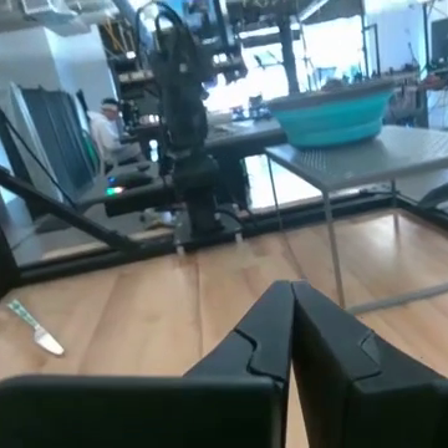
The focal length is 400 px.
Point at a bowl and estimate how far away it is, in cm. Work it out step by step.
Position in the image: (331, 117)
Edge pixels: (282, 126), (386, 106)
Apparent span = sqrt((386 - 282)^2 + (126 - 106)^2) = 106 px
Physical span ≈ 14.5 cm
Depth = focal length * physical span / apparent span = 400 * 14.5 / 106 = 54.7 cm
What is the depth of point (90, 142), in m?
4.003
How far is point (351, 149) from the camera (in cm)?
54.0
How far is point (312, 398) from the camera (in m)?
0.078
